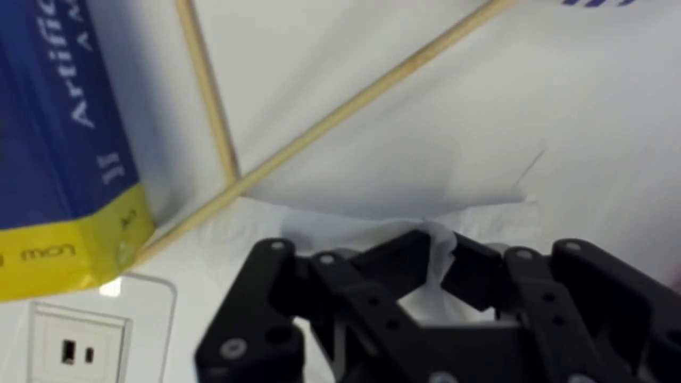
[request] Do you think pixel 90,277 or the wooden stick near 335,119 is closer to the camera?
[reply] pixel 90,277
[request] Pixel 150,344 is how far from the camera?
[reply] approximately 7.5 inches
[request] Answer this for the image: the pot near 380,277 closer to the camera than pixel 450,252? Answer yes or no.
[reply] pot not found
[request] From where this photo was taken, how far away is pixel 125,39?
[reply] approximately 5.9 inches
